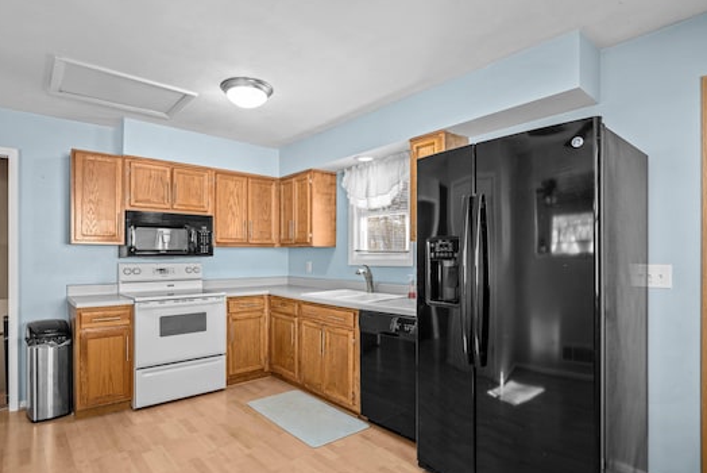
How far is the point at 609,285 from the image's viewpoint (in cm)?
193

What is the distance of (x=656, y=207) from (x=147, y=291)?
416 cm

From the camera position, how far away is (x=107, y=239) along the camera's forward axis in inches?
144

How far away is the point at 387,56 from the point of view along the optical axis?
2.71 meters

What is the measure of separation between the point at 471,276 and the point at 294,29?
1.69 metres

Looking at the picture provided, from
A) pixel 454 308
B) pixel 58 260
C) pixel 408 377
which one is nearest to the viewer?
pixel 454 308

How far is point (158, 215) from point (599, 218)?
3.59 m

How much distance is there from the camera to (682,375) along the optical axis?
7.70 feet

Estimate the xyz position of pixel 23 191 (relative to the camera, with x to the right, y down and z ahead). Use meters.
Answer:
(-2.91, -0.40, 3.54)

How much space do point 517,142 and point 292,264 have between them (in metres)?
3.59

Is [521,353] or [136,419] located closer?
[521,353]

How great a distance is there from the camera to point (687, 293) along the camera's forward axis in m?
2.36

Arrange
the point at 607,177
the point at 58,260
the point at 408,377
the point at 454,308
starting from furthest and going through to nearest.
the point at 58,260 > the point at 408,377 > the point at 454,308 > the point at 607,177

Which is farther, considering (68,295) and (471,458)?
(68,295)

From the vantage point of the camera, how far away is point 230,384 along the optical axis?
157 inches

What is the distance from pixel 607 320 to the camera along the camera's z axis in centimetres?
190

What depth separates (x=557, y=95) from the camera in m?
2.55

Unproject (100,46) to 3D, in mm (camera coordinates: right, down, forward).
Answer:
(-1550, -1156, 2509)

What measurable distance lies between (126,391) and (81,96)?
2.43 m

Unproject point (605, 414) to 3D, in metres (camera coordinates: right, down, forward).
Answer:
(1.10, 0.78, 1.85)

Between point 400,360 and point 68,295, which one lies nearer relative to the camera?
point 400,360

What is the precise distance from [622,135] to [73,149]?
4.23 meters

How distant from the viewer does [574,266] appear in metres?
1.91
